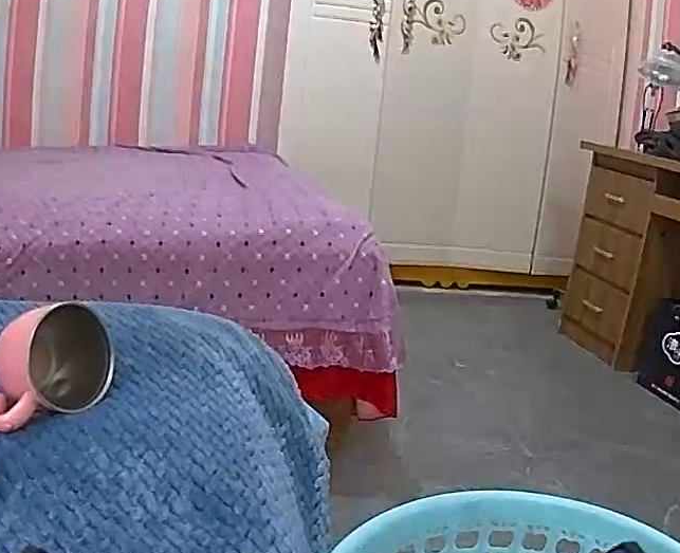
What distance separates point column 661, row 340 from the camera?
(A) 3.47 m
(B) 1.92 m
(B) 1.92 m
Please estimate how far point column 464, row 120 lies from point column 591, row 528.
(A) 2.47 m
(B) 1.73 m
(A) 2.47 m
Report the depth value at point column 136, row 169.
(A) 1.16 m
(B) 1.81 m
(B) 1.81 m
